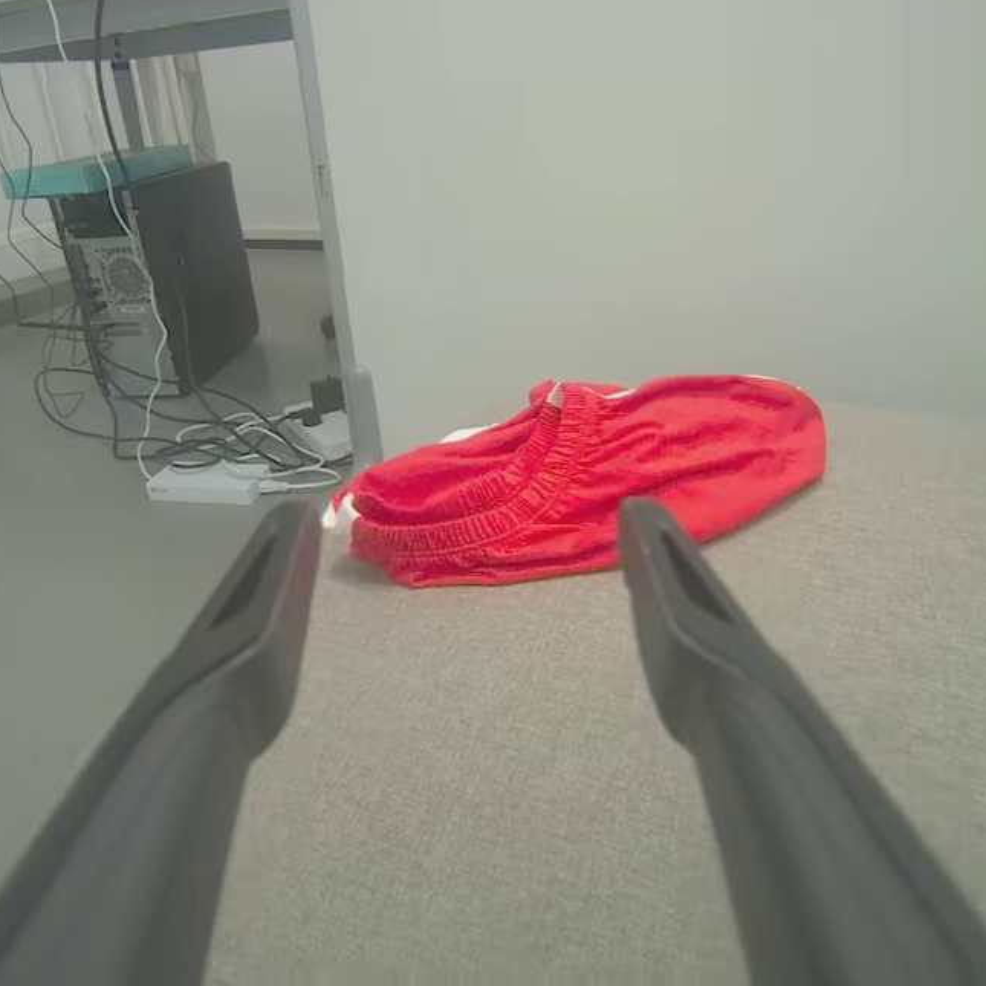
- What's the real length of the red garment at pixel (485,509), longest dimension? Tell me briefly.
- Tip to tip, the red garment at pixel (485,509) measures about 267mm.
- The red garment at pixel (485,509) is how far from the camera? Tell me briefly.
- Looking through the camera, the red garment at pixel (485,509) is about 369mm away.
